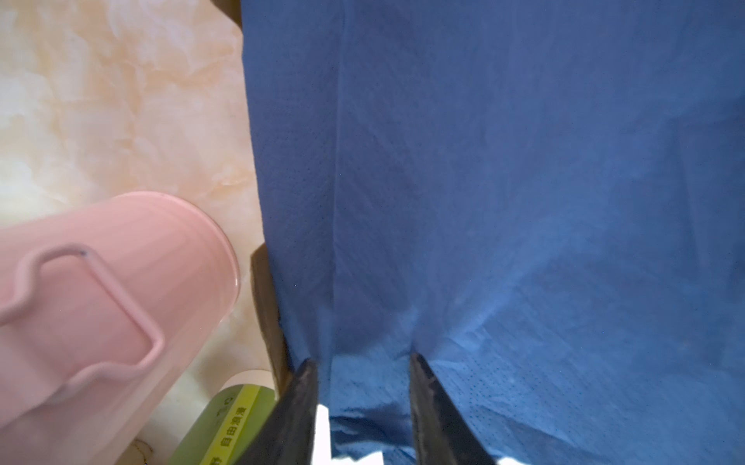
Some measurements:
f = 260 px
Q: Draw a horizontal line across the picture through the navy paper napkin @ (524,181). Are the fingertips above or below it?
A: In the picture, the fingertips are below the navy paper napkin @ (524,181).
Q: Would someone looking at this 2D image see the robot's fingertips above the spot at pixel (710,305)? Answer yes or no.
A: No.
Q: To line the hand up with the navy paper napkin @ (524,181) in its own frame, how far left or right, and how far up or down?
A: The gripper should go 5.2 centimeters to the right and 6.1 centimeters up.
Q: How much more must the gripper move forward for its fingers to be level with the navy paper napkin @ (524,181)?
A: About 2.0 centimeters.
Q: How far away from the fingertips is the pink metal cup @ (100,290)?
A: The gap is 9.2 centimeters.
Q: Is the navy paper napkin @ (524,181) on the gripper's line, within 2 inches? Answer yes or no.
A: no
